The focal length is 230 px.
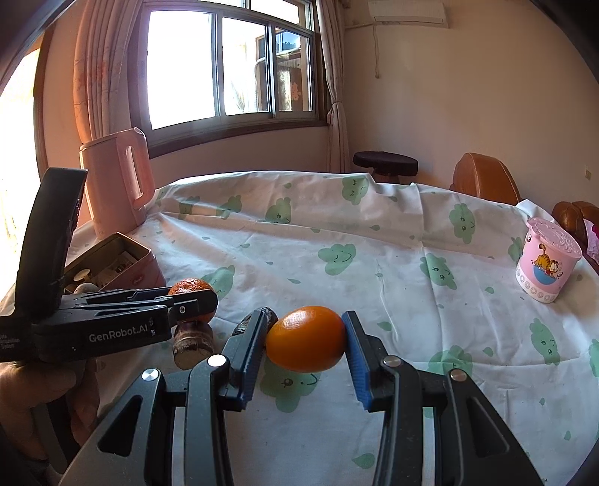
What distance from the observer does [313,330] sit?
97 mm

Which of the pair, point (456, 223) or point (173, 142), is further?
point (173, 142)

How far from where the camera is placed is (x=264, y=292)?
22.8cm

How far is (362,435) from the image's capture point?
11.0 cm

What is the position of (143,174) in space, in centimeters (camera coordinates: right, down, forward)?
(-30.9, -16.4, 35.0)

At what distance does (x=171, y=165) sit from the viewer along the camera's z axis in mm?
1060

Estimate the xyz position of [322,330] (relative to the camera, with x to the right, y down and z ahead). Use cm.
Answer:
(0.9, 3.2, 9.8)

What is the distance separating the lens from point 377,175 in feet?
6.206

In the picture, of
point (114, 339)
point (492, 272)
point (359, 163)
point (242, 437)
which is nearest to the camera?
point (114, 339)

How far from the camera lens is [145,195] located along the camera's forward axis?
37.2 centimetres

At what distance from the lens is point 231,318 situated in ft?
0.663

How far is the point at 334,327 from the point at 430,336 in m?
0.121

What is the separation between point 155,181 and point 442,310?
4.371 ft

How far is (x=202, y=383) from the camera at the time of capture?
0.062 m

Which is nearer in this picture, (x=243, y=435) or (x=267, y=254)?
(x=243, y=435)

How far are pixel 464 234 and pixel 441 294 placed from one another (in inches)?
5.18

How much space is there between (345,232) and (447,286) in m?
0.159
